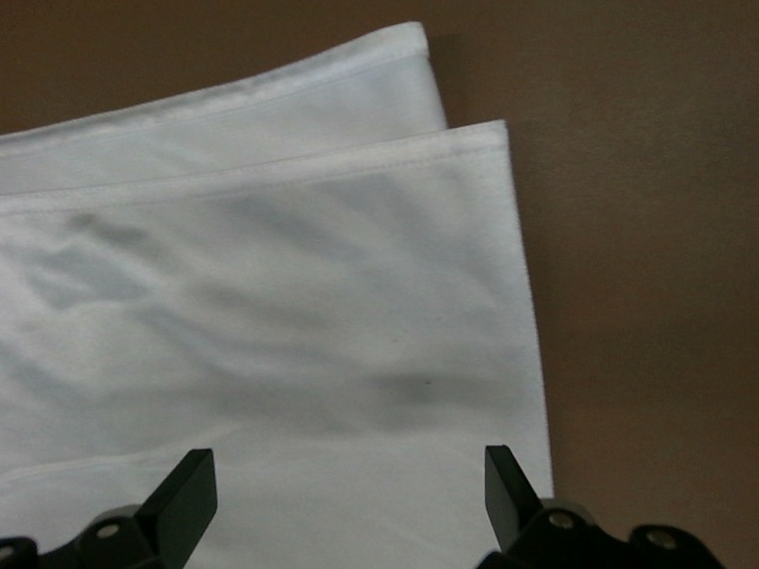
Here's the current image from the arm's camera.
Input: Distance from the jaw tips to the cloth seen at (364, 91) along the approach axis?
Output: 3.6 cm.
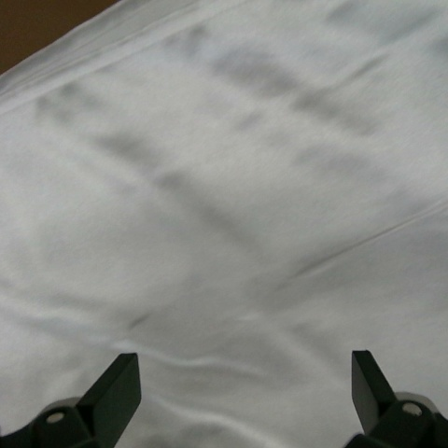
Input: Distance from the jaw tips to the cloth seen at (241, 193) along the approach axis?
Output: 4.5 cm.
